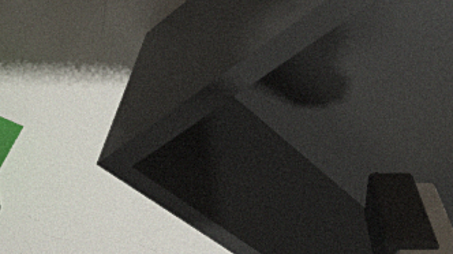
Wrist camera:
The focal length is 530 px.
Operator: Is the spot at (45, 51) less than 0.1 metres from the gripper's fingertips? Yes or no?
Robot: yes
